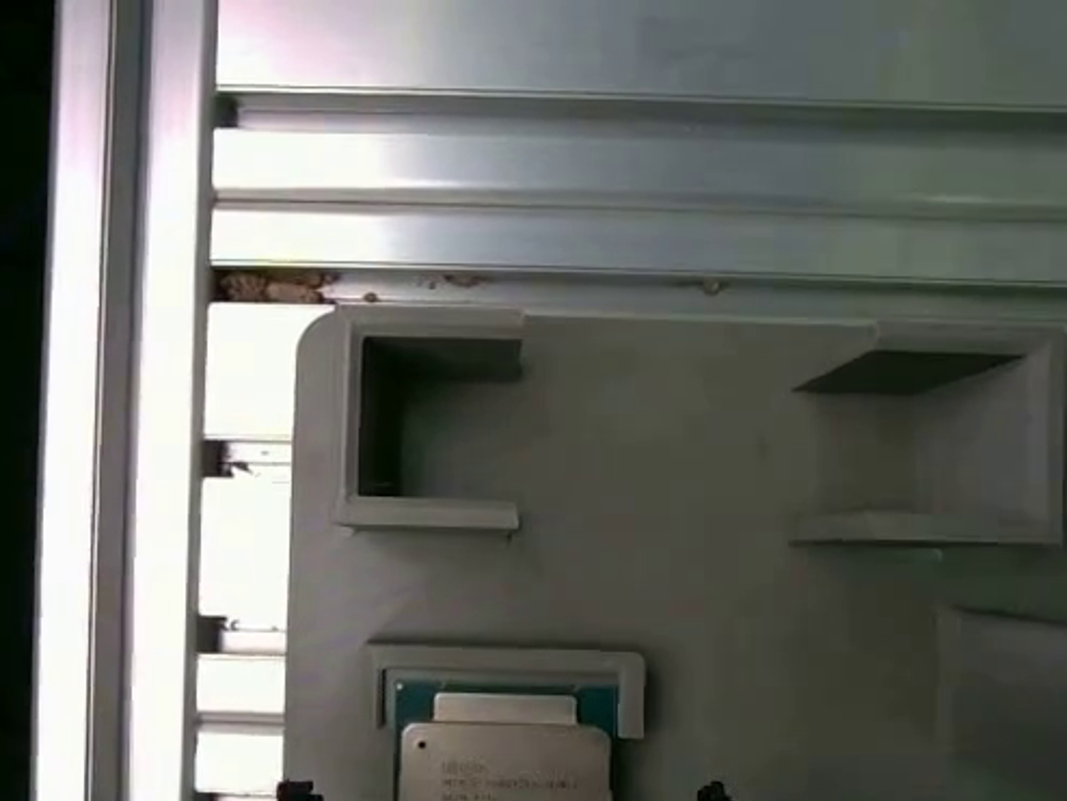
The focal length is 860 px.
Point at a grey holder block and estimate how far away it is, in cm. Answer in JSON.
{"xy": [940, 450], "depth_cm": 17.5}
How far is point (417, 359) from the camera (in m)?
0.166
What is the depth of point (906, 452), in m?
0.184
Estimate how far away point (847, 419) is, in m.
0.185
